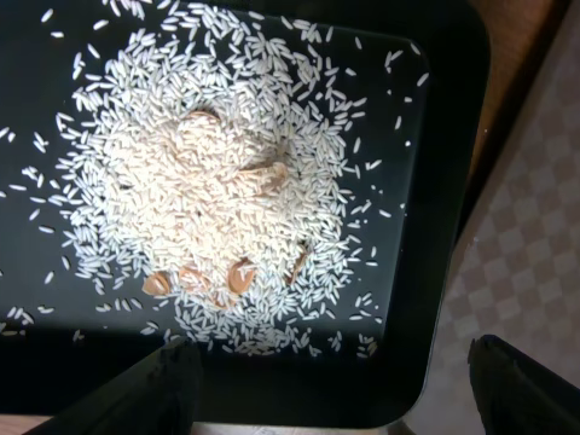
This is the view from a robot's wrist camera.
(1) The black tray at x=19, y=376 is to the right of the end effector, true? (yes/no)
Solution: No
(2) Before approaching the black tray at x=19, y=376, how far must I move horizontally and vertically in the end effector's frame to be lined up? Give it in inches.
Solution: Left: 5.6 inches, down: 2.8 inches.
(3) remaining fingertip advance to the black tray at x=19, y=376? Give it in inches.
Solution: Approximately 2.2 inches.
